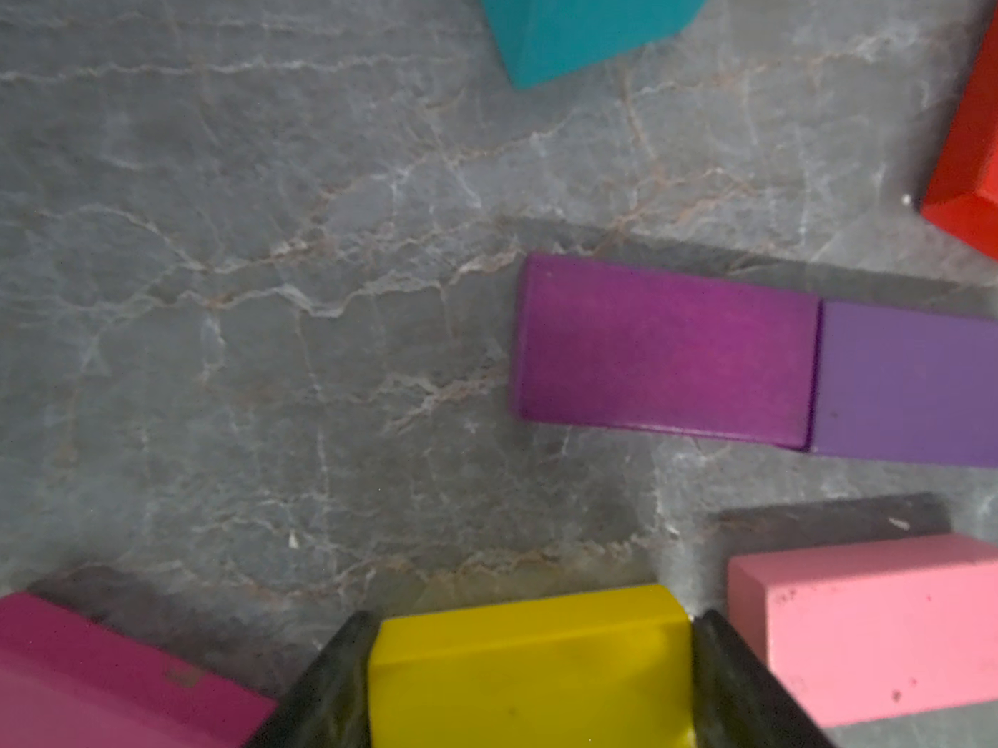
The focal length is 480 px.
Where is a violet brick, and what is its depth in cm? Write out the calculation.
Position in the image: (939, 383)
Edge pixels: (934, 463), (948, 315)
Span in the image = sqrt((948 - 934)^2 + (463 - 315)^2) = 149 px
Real span: about 2.9 cm
Depth = focal length * real span / span in the image = 480 * 2.9 / 149 = 9.3 cm
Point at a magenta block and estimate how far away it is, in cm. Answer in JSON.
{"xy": [51, 693], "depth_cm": 7.7}
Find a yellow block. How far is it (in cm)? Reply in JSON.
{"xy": [530, 700], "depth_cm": 8.7}
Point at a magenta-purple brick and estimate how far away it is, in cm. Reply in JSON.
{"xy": [664, 351], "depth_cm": 9.0}
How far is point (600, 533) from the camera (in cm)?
10.4
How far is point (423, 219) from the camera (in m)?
0.098
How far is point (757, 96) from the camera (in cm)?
10.8
